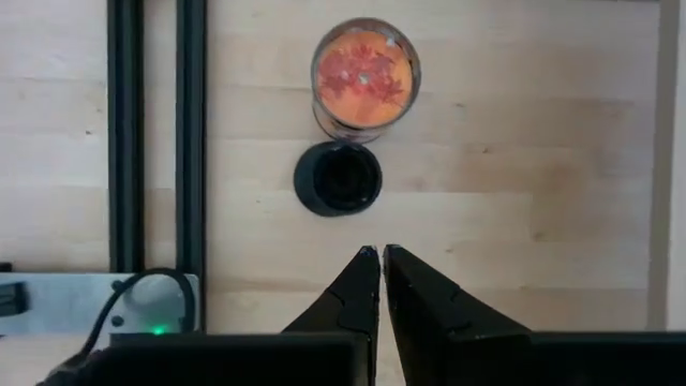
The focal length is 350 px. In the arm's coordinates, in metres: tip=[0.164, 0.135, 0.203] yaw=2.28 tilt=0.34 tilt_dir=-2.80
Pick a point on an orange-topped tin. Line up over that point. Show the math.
Orange-topped tin: pixel (364, 74)
Spot straight below the gripper: (328, 210)
Gap right in the picture ≈ 0.022 m
Gap up in the picture ≈ 0.104 m
Picture right, in the arm's axes = (cos(yaw), sin(yaw)) = (cos(2.28), sin(2.28)) = (-0.651, 0.759)
Picture up, in the arm's axes = (-sin(yaw), cos(yaw)) = (-0.759, -0.651)
Move = gap right × picture right + gap up × picture up = 0.022 × (-0.651, 0.759) + 0.104 × (-0.759, -0.651) = (-0.093, -0.051) m
Goal = tip + move = (0.164, 0.135) + (-0.093, -0.051) = (0.071, 0.084) m
Distance to move = √((-0.093)² + (-0.051)²) = 0.106 m
Lined up already (within 0.02 m)? 0.106 ≥ 0.02, so no
